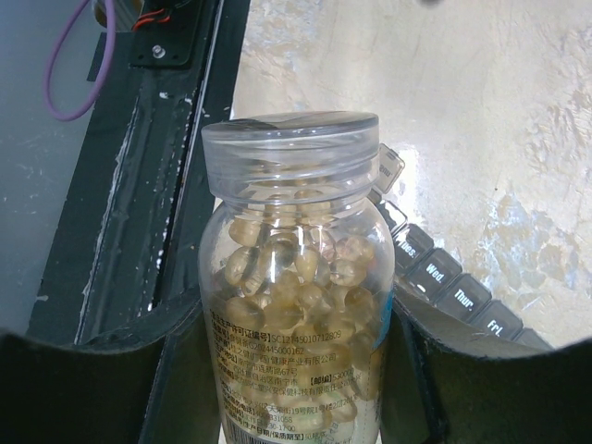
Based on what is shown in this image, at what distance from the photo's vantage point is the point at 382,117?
1.155 ft

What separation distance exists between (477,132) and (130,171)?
33.6 cm

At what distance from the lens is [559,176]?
0.316 m

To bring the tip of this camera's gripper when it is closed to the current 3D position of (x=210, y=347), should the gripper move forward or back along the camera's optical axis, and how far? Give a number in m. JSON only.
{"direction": "back", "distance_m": 0.049}

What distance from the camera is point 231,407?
0.319 feet

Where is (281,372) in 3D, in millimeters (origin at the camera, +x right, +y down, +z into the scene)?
(-5, 34, 85)

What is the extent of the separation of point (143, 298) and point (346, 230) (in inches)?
11.36

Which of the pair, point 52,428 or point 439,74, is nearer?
point 52,428

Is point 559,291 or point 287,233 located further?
point 559,291

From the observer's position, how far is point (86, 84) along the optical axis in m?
0.396

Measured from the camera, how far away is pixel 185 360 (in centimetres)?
8.1

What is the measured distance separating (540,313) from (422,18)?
1.014 ft

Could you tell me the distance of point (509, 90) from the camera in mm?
345

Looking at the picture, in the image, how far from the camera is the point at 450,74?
357mm

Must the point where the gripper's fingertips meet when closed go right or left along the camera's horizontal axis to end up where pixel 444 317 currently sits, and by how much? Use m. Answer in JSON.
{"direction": "right", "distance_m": 0.037}

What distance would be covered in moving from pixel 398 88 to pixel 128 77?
11.32 inches

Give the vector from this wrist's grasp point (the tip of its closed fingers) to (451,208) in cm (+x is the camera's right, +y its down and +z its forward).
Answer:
(13.2, -3.5, 16.9)

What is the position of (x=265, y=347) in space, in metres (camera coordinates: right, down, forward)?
(-0.009, 0.028, 0.084)

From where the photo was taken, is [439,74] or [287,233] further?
[439,74]

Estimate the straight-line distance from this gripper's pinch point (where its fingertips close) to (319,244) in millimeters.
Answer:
66

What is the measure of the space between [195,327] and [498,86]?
0.372m

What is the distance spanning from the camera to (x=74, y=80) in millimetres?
399

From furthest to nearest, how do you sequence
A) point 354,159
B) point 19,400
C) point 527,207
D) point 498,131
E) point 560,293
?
point 498,131, point 527,207, point 560,293, point 354,159, point 19,400

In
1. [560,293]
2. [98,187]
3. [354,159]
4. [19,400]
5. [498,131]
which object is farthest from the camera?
[98,187]

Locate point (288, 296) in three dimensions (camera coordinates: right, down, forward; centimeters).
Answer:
(-0.3, 1.5, 8.1)

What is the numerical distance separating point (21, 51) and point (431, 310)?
21.04 inches

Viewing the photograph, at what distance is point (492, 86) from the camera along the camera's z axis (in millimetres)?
348
